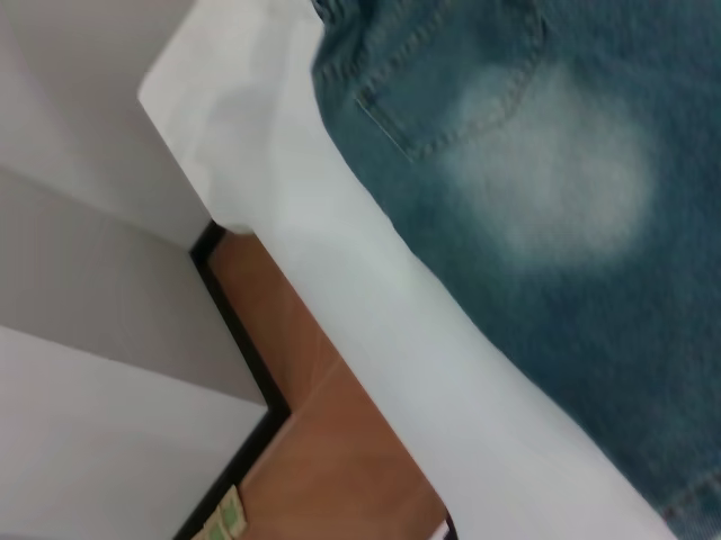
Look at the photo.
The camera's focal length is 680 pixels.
### Say the depth of the shorts at pixel column 585, row 225. [cm] No need to be exact. Don't use digits.
thirty-three centimetres

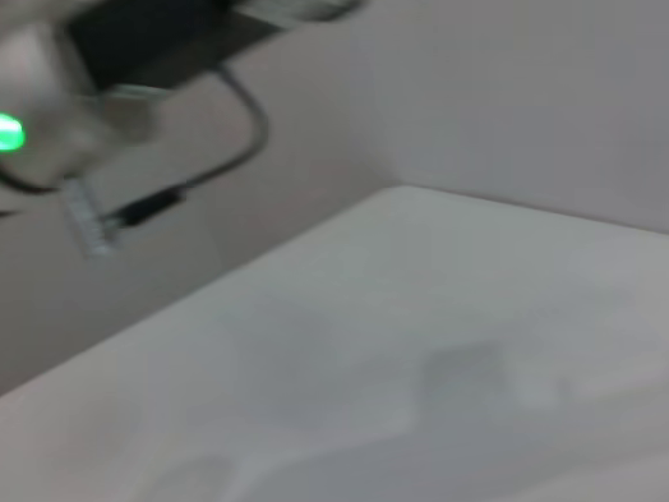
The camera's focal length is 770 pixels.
### Say the depth of point column 54, row 277. [cm] No need to be exact. Don't use digits.
one hundred eighteen centimetres

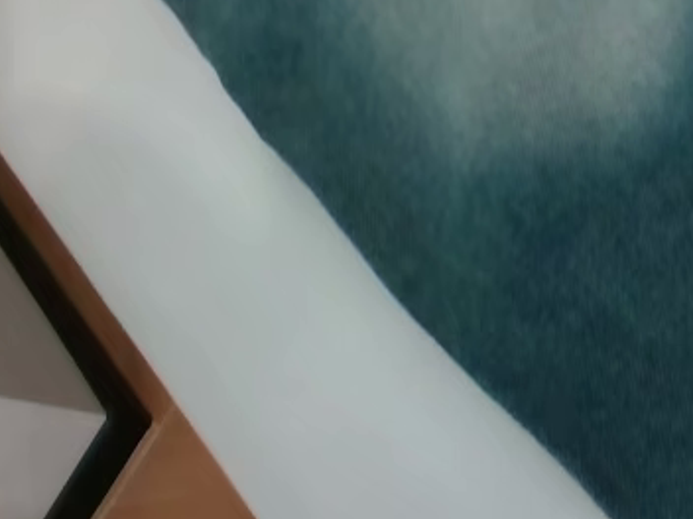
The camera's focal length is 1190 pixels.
### Say the depth of point column 536, row 219. [cm] No need to be exact. Don't use digits.
twenty-seven centimetres

